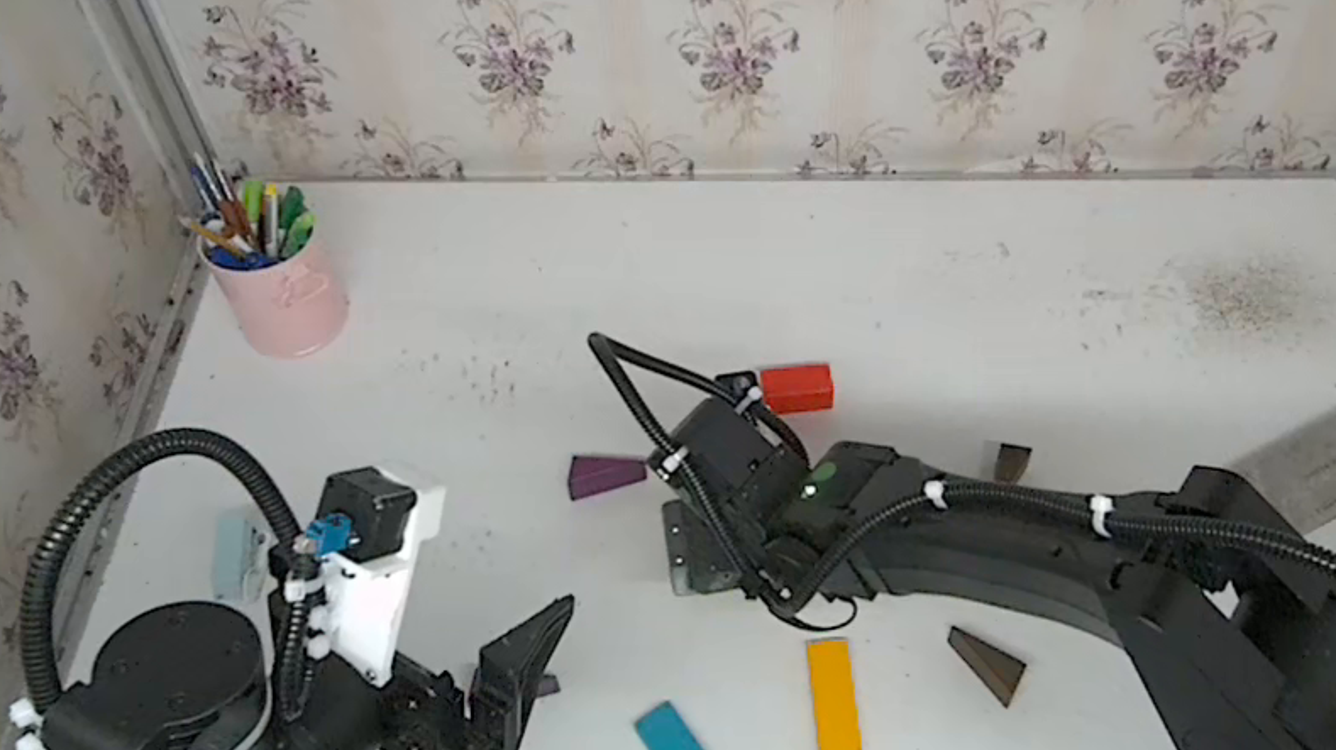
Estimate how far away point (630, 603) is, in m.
0.974
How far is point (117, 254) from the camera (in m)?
1.107
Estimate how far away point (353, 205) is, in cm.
125.9
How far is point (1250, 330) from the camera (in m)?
1.114
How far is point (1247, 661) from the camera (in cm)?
51.5
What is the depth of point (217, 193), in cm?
103.0
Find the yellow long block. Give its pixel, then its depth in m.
(835, 710), 0.888 m
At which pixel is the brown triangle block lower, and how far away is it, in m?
(1001, 672), 0.882 m
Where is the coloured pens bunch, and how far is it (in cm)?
(241, 224), 104.1 cm
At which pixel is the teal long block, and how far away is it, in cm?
(662, 727), 87.1 cm
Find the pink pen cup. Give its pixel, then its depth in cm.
(298, 308), 102.8 cm
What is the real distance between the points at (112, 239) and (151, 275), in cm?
5.3
